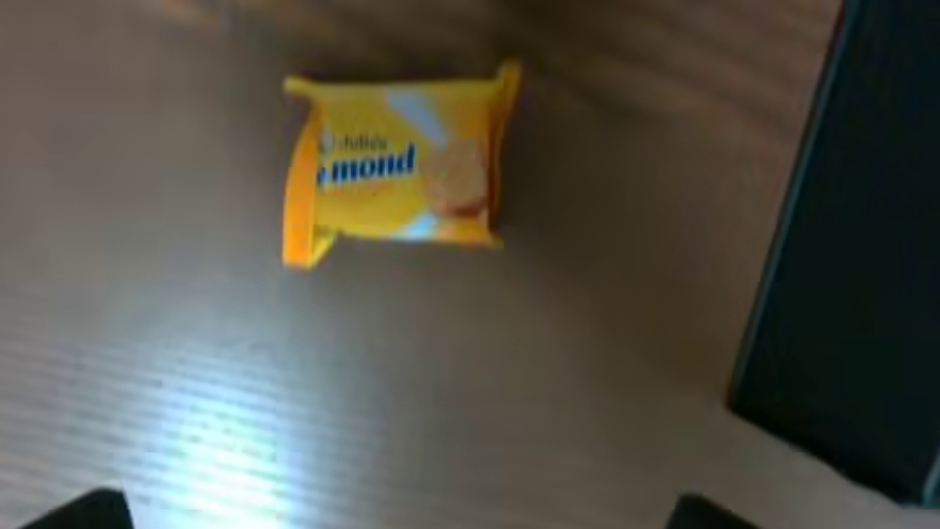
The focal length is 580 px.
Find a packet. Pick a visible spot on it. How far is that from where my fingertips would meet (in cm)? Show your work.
Where the fingertips would meet: pixel (388, 523), depth ≈ 9.5 cm
Packet: pixel (396, 162), depth ≈ 18.3 cm
Forward = object depth − fingertip depth = 18.3 − 9.5 = 8.8 cm
Right of the fingertips ≈ 0.1 cm
Down from the fingertips ≈ -8.3 cm
Distance = √(forward² + right² + down²) = √(8.8² + 0.1² + (-8.3)²) = 12.1 cm
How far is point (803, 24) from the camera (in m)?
0.21
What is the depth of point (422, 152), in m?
0.18
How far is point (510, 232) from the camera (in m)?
0.22
